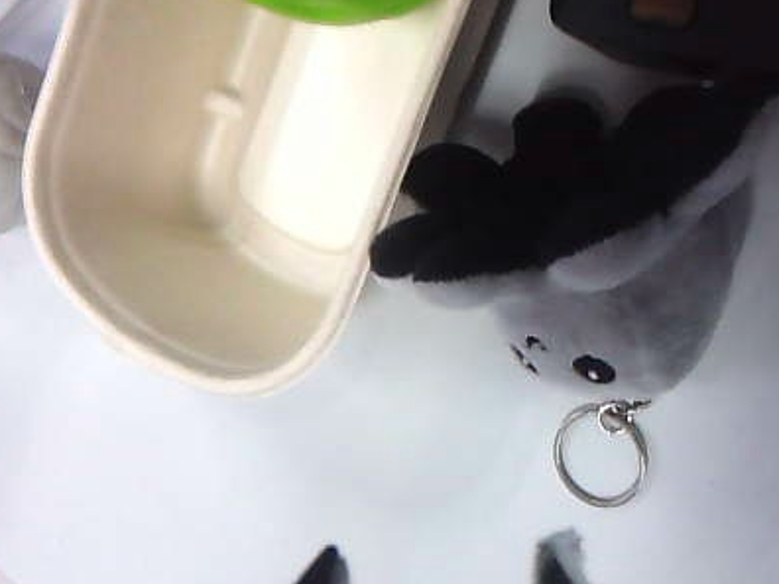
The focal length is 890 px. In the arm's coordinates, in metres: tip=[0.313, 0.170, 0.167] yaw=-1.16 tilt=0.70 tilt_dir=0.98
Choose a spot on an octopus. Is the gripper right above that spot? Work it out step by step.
Octopus: at (638, 288)
Going straight down, the gripper lands at: (718, 373)
Offset right in the image ≈ -0.004 m
Offset up in the image ≈ 0.024 m
Image right, in the arm's axes = (cos(yaw), sin(yaw)) = (cos(-1.16), sin(-1.16)) = (0.399, -0.917)
Image up, in the arm's axes = (-sin(yaw), cos(yaw)) = (0.917, 0.399)
Move = offset right · image right + offset up · image up = -0.004 · (0.399, -0.917) + 0.024 · (0.917, 0.399) = (0.020, 0.013) m
New position = tip + move = (0.313, 0.170) + (0.020, 0.013) = (0.333, 0.183) m
Distance to move = √(0.020² + 0.013²) = 0.024 m
Lined up (within 0.02 m)? 0.024 ≥ 0.02, so no
